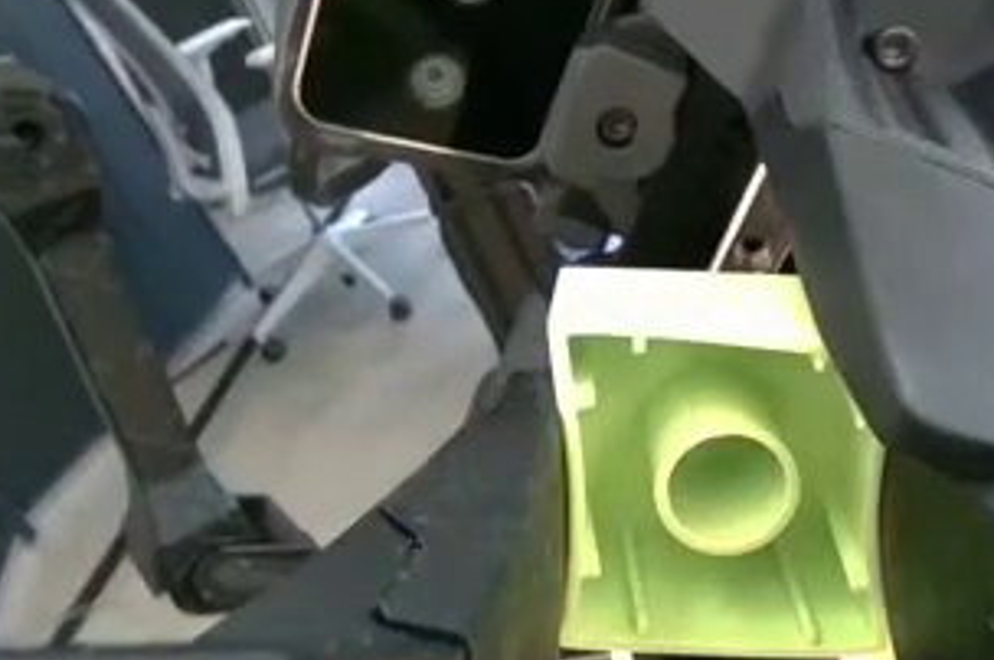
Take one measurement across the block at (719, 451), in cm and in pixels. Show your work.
Real span ~ 3.6 cm
Endpoints: (715, 277), (724, 656)
Span in pixels = sqrt((724 - 715)**2 + (656 - 277)**2) = 379 px
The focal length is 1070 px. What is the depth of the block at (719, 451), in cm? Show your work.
Depth = focal length * real span / span in pixels = 1070 * 3.6 / 379 = 10.2 cm
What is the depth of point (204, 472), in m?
0.60
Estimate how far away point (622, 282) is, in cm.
9.7
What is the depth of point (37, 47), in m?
2.60
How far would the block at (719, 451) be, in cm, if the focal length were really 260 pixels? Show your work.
Depth = focal length * real span / span in pixels = 260 * 3.6 / 379 = 2.5 cm
